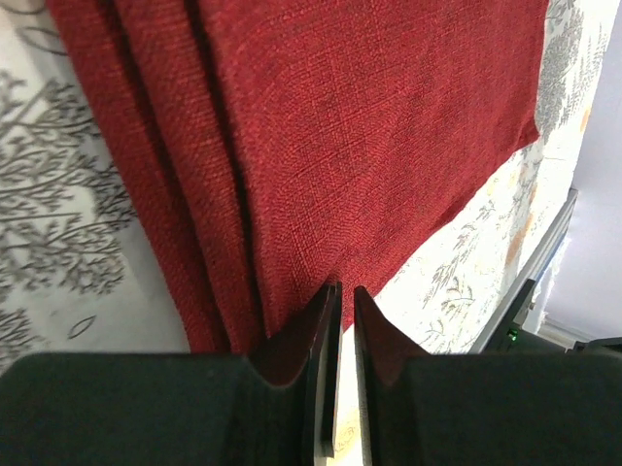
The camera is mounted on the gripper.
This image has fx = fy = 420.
> Of the spot at [459, 413] and the spot at [277, 321], which is a longer way from the camera? Answer in JSON.
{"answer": "spot at [277, 321]"}
> I'd like to know which is nearer the camera: the spot at [17, 23] or the spot at [547, 262]. Answer in JSON.
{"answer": "spot at [17, 23]"}
> What is the distance between the camera and the spot at [41, 284]? Measure in inches. Answer in JSON.
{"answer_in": 3.2}
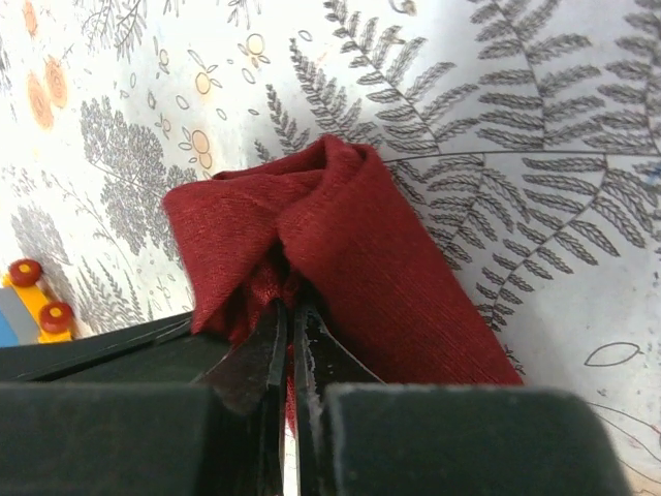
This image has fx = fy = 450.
> Of the spot at [5, 63] and the spot at [331, 216], which is a longer way from the camera? Answer in JSON.
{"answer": "spot at [5, 63]"}
> I'd like to know which is nearer the camera: the spot at [636, 429] or the spot at [425, 470]. Answer in JSON.
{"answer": "spot at [425, 470]"}
> What is the distance between the camera and the spot at [483, 353]? Measure in inches. Answer in JSON.
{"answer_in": 4.7}
